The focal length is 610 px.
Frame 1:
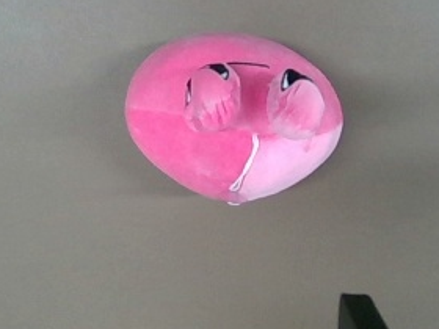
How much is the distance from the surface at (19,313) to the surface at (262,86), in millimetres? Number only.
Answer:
368
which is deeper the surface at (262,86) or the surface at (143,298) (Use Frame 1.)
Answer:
surface at (143,298)
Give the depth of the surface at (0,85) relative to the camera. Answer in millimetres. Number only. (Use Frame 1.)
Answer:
599
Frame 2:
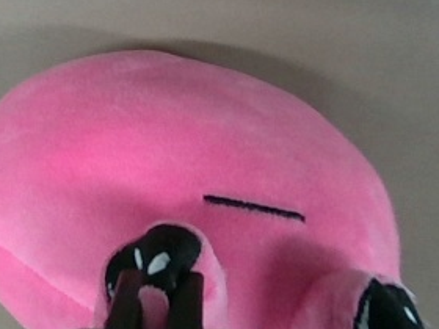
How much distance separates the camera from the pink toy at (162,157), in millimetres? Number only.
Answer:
194
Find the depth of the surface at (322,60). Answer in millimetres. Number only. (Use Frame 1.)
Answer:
604
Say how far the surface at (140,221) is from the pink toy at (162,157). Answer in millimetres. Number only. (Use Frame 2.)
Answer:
23
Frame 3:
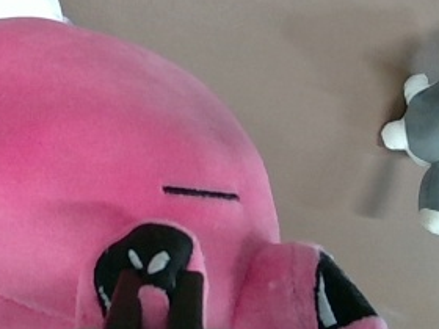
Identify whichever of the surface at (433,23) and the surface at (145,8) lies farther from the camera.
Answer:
surface at (433,23)
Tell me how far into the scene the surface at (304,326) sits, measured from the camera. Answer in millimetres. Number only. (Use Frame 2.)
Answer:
173
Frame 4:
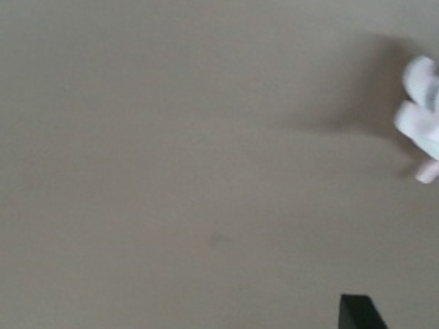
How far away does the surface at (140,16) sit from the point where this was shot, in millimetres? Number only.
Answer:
653
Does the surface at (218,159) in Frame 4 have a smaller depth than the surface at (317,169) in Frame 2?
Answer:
no
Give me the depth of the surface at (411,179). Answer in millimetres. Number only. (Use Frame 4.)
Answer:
744
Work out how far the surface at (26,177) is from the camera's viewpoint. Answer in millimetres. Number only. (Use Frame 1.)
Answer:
619
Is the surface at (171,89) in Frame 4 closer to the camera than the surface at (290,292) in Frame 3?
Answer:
no
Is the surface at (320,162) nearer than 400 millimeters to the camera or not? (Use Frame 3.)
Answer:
no
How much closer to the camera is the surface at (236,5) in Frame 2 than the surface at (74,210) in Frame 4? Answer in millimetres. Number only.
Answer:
407
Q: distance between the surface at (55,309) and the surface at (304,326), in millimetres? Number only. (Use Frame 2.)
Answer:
73
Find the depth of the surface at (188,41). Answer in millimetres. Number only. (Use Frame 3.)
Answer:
619
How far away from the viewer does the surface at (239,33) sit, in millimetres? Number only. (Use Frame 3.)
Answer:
649
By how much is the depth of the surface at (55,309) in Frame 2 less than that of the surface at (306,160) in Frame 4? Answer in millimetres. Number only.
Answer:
536
